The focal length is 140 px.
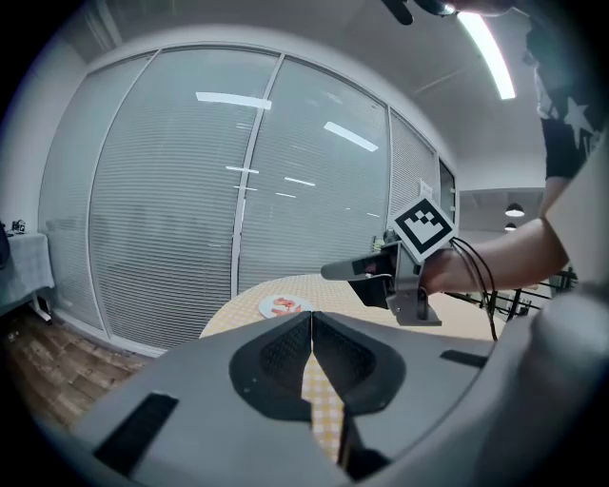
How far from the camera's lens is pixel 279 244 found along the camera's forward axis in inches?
32.67

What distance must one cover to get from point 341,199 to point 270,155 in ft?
1.739

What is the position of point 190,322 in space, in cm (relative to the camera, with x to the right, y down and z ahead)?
(-70.4, 49.0, 66.4)

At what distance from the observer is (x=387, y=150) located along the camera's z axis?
1.073 m

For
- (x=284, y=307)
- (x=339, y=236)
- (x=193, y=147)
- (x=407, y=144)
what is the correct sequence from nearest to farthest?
(x=284, y=307), (x=193, y=147), (x=339, y=236), (x=407, y=144)

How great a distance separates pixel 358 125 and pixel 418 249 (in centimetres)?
128.9

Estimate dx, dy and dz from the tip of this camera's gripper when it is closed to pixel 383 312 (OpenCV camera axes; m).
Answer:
(0.249, 0.183, 0.313)

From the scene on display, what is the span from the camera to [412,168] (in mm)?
1221

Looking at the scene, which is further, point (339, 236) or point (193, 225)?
point (339, 236)

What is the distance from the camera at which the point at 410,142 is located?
1198 mm

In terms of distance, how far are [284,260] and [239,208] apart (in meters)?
0.392

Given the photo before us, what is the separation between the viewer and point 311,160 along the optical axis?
841mm

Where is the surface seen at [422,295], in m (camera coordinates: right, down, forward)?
(0.149, 0.068, 0.149)

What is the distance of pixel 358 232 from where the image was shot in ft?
3.366

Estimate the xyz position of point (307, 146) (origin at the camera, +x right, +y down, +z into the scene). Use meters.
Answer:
(0.007, -0.615, 0.822)

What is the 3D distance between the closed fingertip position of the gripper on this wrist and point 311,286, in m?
0.526

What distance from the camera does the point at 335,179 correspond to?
2.997 ft

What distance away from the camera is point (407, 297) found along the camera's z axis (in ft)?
0.488

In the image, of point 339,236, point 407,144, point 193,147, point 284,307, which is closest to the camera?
point 284,307

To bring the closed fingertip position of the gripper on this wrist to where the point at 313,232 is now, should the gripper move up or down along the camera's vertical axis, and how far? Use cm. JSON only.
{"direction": "up", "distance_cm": 11.7}

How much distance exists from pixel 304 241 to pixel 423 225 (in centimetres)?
75.9

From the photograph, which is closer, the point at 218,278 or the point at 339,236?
the point at 218,278

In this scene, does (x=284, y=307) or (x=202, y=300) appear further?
(x=202, y=300)

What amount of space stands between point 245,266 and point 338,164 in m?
0.895

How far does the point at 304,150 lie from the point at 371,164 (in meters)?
0.575

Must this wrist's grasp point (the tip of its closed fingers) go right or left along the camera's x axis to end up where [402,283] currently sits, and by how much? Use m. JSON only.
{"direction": "right", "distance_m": 0.101}

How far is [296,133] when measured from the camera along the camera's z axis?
0.784 metres
